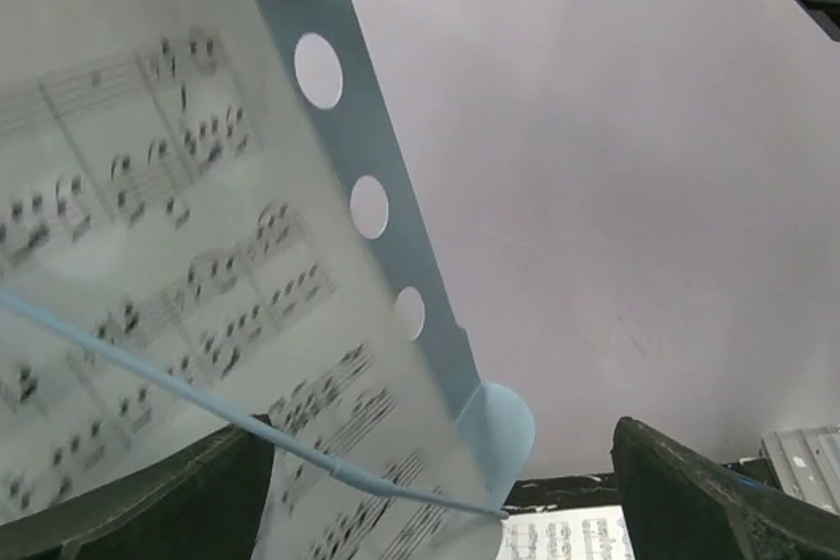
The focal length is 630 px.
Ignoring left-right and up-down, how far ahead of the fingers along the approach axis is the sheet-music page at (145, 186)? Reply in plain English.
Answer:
3.2 centimeters more.
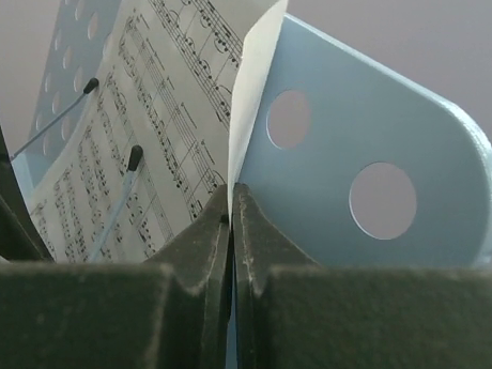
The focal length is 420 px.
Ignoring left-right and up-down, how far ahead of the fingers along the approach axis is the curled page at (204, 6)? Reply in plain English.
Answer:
8.6 centimeters more.
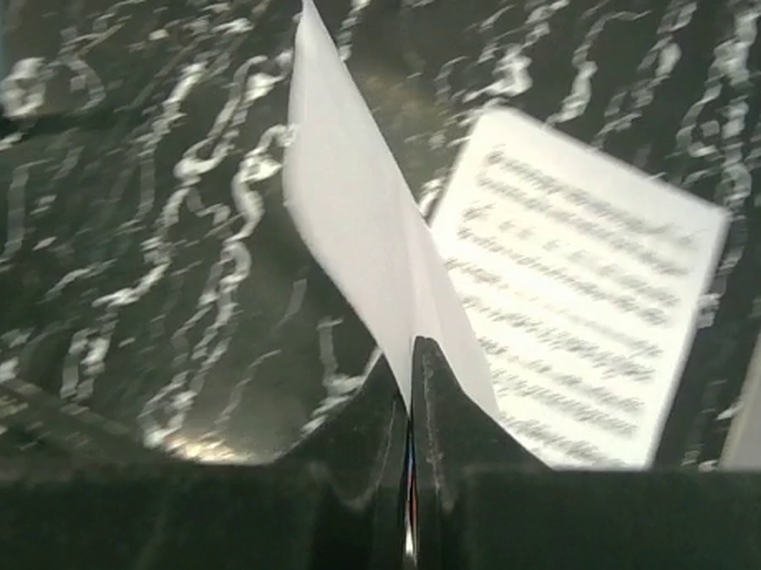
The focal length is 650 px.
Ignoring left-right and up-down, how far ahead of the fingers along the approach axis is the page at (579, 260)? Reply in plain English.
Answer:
23.6 centimeters more.
